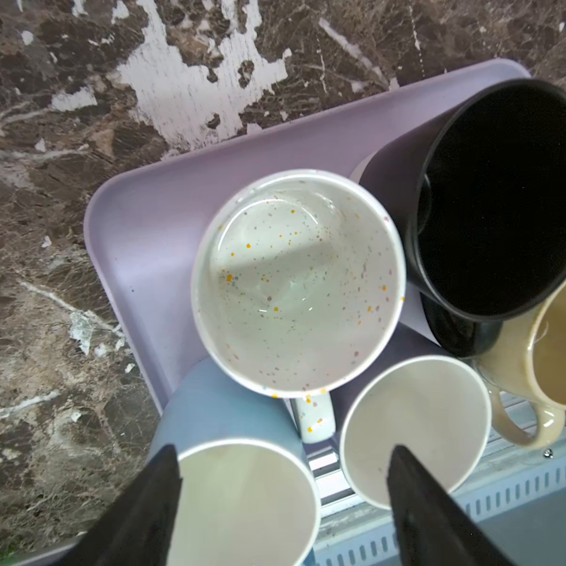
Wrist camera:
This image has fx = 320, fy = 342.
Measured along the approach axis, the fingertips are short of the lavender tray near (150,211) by fourteen centimetres.
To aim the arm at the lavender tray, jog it eight centimetres left and four centimetres up.
